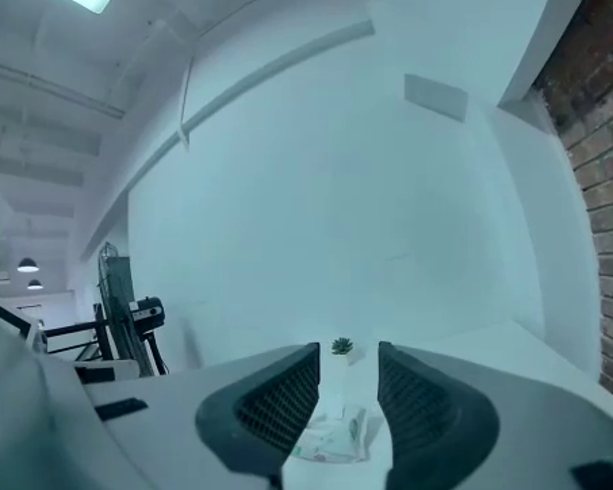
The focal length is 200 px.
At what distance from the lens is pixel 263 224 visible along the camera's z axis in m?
0.864

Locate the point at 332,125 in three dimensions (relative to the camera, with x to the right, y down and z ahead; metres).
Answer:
(0.086, -0.474, 0.738)

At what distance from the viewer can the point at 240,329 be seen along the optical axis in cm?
91.8

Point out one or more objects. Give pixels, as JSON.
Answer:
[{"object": "pack", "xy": [333, 435]}]

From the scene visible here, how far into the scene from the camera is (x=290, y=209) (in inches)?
31.72

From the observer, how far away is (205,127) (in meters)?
1.104

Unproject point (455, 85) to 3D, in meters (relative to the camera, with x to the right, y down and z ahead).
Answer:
(0.409, -0.477, 0.404)

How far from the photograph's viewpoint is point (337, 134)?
0.726 meters

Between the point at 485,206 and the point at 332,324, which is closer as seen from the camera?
the point at 485,206

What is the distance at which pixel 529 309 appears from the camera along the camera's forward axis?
13.24 inches

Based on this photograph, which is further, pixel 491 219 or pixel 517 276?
pixel 491 219

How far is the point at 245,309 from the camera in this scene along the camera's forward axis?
0.902 meters

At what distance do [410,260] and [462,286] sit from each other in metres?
0.188

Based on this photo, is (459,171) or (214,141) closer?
(459,171)

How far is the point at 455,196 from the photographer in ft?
1.741

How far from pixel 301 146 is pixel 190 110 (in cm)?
89.7

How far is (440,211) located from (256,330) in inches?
34.17

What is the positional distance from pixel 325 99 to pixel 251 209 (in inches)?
22.29
